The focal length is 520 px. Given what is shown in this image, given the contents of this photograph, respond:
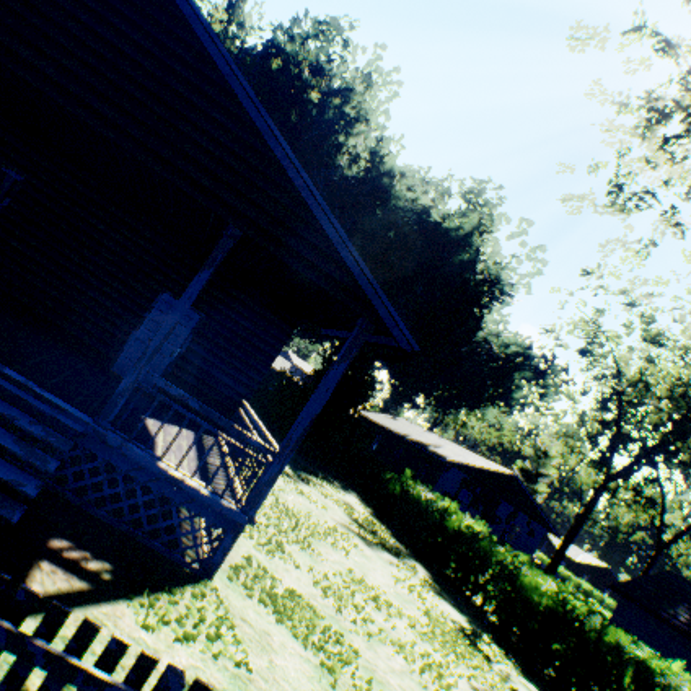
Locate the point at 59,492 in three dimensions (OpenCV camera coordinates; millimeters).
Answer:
(-3971, 2014, 7040)

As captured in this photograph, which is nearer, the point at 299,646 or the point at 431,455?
the point at 299,646

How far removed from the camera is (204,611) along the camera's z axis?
22.4 feet

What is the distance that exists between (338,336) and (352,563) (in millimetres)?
6919

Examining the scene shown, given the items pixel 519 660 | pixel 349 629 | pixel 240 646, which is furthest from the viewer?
pixel 519 660

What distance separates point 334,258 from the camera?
796 centimetres

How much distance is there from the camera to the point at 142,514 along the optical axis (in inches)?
292

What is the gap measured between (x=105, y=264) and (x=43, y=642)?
10.0 meters

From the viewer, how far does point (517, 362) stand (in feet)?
143

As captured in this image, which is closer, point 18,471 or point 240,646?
point 18,471

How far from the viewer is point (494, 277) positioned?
42393 millimetres

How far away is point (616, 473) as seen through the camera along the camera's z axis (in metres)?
46.4

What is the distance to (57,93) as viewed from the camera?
6.55 m

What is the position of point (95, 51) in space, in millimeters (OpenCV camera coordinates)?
(-3534, -4173, 6652)

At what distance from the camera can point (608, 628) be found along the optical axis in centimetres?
1608

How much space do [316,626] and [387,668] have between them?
142 centimetres

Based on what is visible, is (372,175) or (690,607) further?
(372,175)

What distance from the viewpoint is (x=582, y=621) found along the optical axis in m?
16.7

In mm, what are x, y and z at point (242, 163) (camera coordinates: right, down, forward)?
(-1550, -2728, 7410)

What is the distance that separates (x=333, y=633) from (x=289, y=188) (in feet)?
23.9

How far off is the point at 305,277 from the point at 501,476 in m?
39.5

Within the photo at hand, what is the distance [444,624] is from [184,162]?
13.0m

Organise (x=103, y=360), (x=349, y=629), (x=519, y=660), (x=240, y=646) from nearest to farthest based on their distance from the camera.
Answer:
(x=240, y=646)
(x=349, y=629)
(x=103, y=360)
(x=519, y=660)
